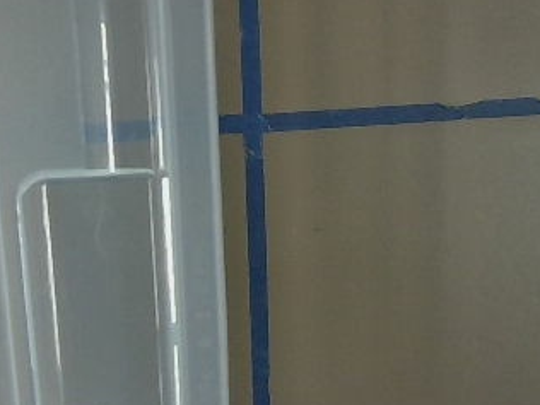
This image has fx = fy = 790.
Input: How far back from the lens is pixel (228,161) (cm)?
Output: 41.6
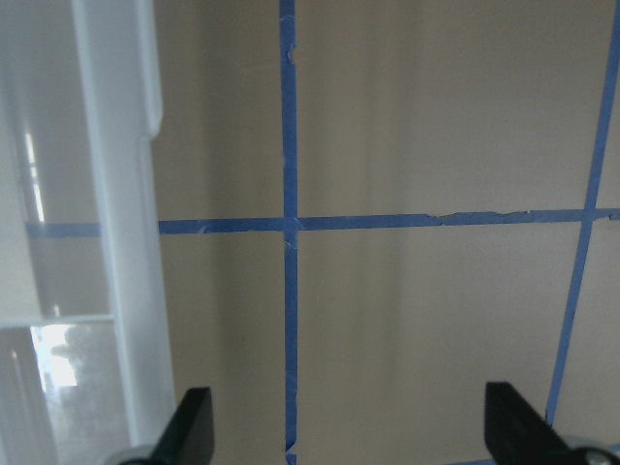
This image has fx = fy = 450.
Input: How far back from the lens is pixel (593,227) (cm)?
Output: 36.4
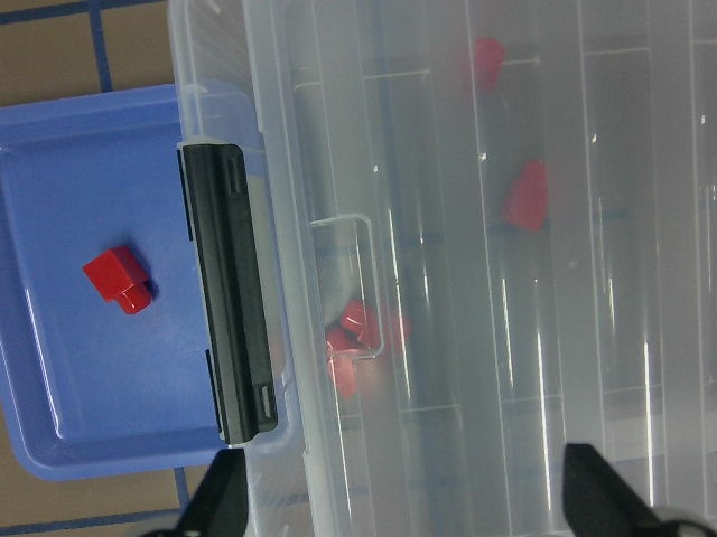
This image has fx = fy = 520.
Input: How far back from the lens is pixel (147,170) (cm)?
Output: 46.6
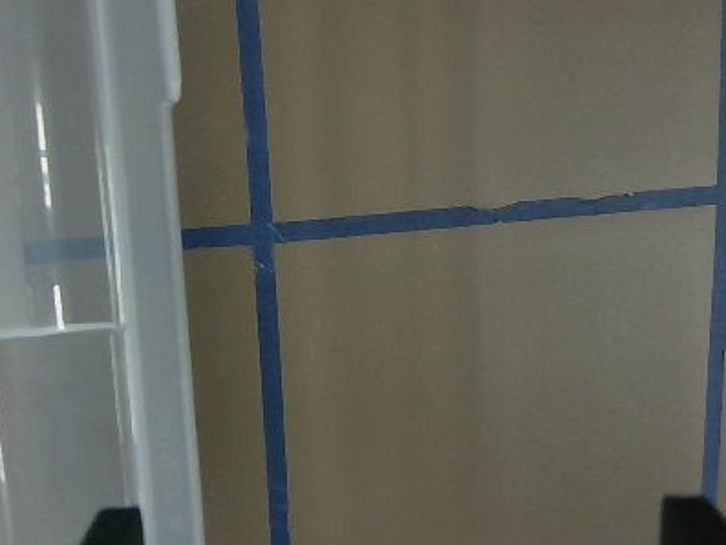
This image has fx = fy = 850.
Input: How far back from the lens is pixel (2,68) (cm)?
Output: 35.2
